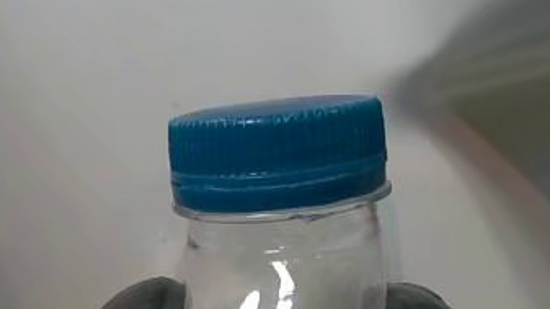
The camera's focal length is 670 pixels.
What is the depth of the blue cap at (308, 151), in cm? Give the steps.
Actual span ≈ 2.8 cm
Endpoints: (170, 167), (385, 143)
Span in pixels = sqrt((385 - 170)^2 + (167 - 143)^2) = 216 px
Depth = focal length * actual span / span in pixels = 670 * 2.8 / 216 = 8.7 cm
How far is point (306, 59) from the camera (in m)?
0.10
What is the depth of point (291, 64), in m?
0.10
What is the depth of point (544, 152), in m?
0.11
